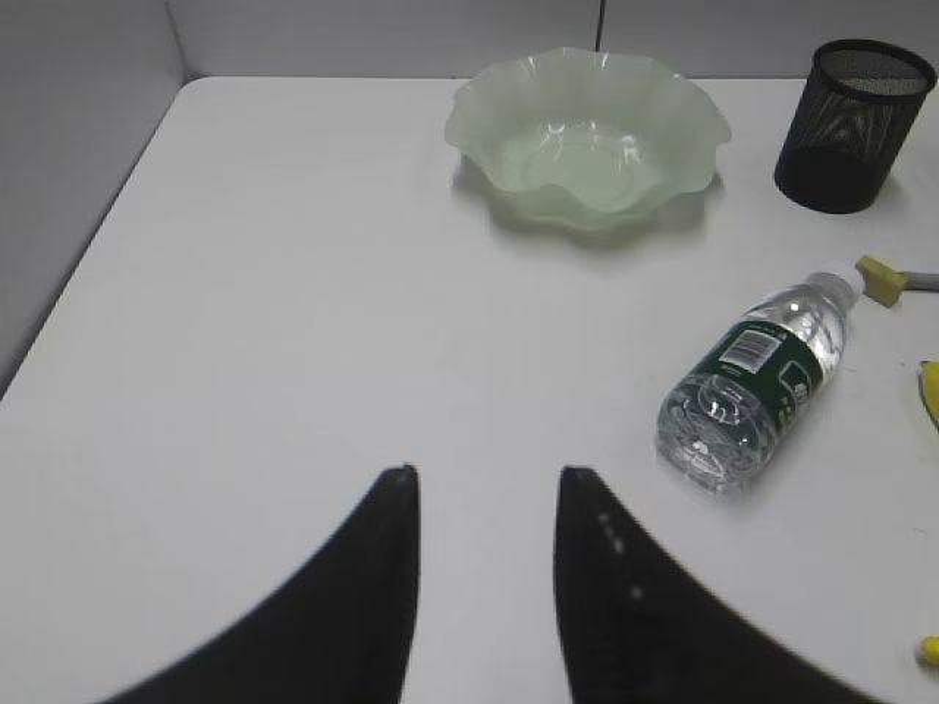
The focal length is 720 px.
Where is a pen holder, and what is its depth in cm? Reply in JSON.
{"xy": [854, 123], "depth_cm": 50.6}
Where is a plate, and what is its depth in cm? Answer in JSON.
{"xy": [484, 119], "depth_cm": 59.5}
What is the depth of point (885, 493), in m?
0.393
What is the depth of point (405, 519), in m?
0.100
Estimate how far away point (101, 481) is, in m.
0.402
